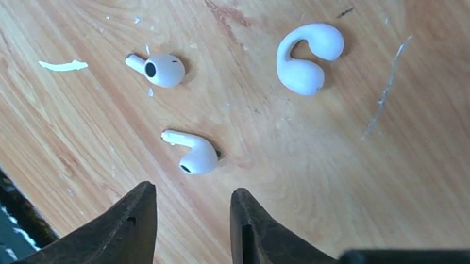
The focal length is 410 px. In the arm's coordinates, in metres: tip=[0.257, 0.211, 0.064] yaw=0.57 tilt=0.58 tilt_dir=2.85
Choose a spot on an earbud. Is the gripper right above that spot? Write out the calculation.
Earbud: at (299, 73)
Going straight down, the gripper lands at: (239, 137)
Gap right in the image ≈ 0.029 m
Gap up in the image ≈ 0.037 m
Image right, in the arm's axes = (cos(yaw), sin(yaw)) = (cos(0.57), sin(0.57)) = (0.842, 0.540)
Image up, in the arm's axes = (-sin(yaw), cos(yaw)) = (-0.540, 0.842)
Move = gap right · image right + gap up · image up = 0.029 · (0.842, 0.540) + 0.037 · (-0.540, 0.842) = (0.004, 0.047) m
Goal = tip + move = (0.257, 0.211) + (0.004, 0.047) = (0.261, 0.258) m
Length of the move = √(0.004² + 0.047²) = 0.047 m
Lined up (within 0.02 m)? 0.047 ≥ 0.02, so no
